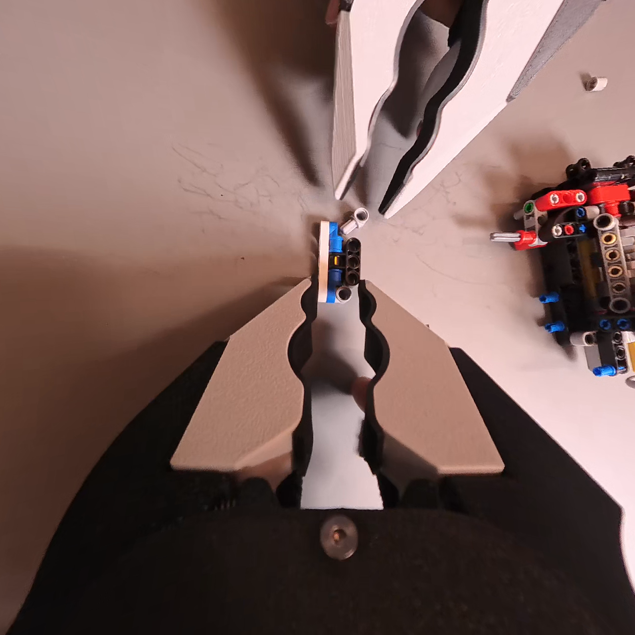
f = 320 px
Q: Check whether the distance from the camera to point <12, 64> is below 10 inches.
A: Yes.
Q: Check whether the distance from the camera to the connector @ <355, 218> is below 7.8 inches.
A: Yes.
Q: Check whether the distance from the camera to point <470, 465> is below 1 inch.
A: No.
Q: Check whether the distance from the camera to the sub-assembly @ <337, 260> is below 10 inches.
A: Yes.
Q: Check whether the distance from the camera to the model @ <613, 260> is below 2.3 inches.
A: No.
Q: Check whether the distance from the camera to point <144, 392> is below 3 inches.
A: No.
